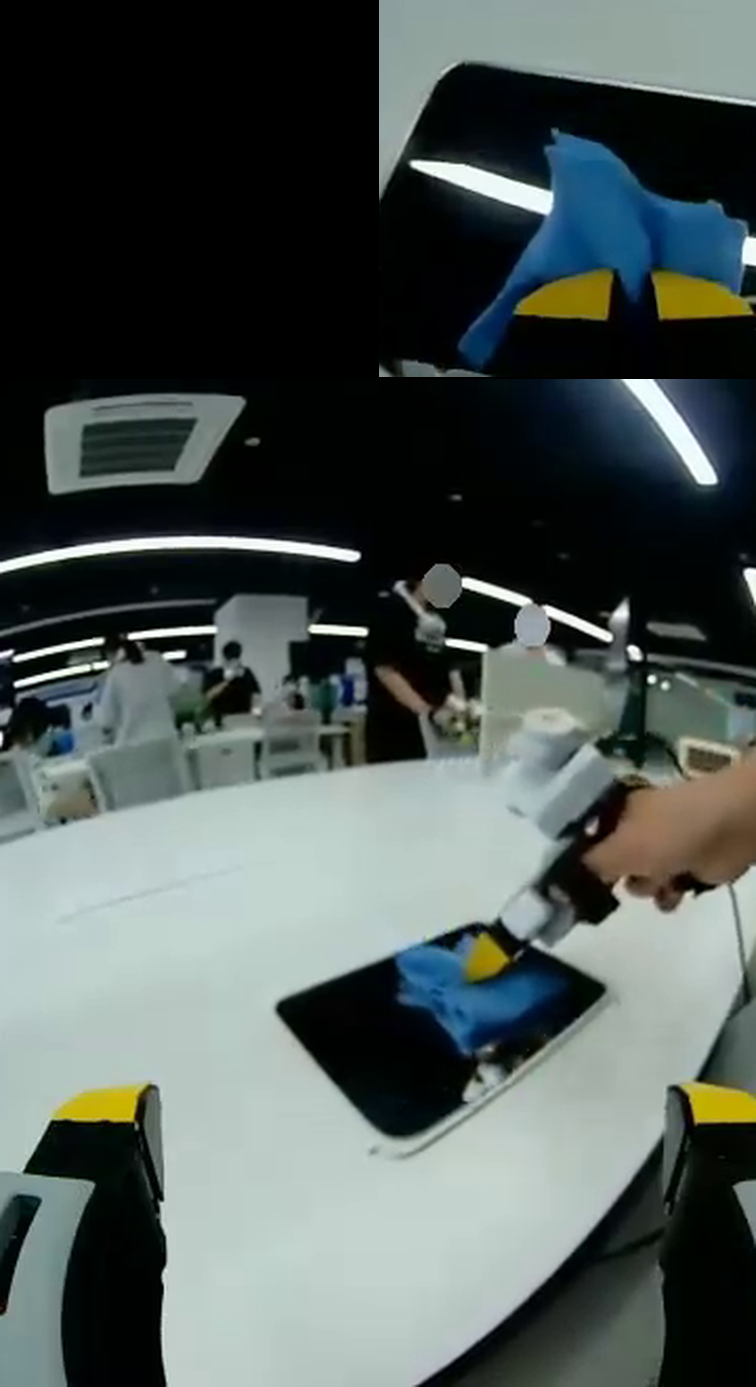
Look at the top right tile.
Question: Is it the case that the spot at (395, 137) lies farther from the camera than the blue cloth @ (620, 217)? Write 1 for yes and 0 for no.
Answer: 1

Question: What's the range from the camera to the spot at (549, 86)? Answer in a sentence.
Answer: The z-distance from the camera to the spot at (549, 86) is 7.1 inches.

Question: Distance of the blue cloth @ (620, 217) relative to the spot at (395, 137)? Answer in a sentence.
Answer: The spot at (395, 137) and the blue cloth @ (620, 217) sit about 6.1 inches from each other.

